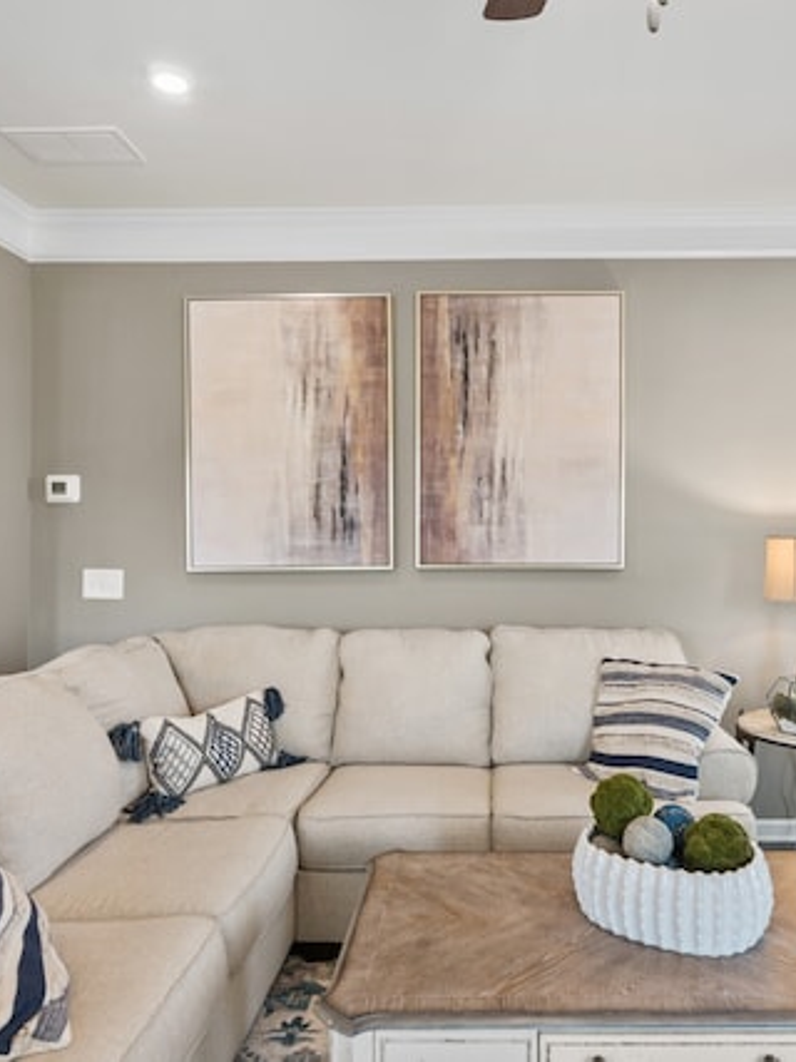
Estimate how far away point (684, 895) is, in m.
1.552
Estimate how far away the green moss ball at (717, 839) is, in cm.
158.6
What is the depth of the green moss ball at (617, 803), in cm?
171.7
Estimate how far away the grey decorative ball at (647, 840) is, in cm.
162.4
